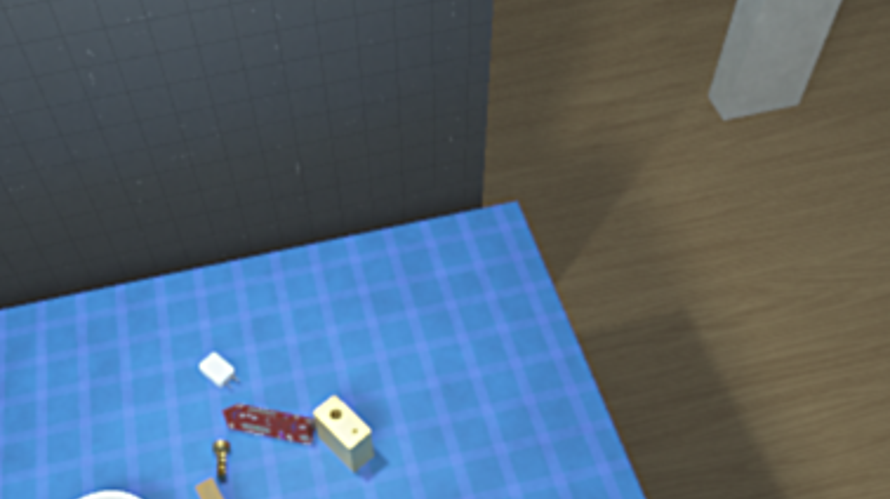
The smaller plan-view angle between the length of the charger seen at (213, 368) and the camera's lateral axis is 40°.
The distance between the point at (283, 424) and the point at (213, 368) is 5.6 inches.
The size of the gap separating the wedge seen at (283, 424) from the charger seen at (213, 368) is 0.7 inches.
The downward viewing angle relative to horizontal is 52°.
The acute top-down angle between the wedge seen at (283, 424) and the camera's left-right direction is 11°.
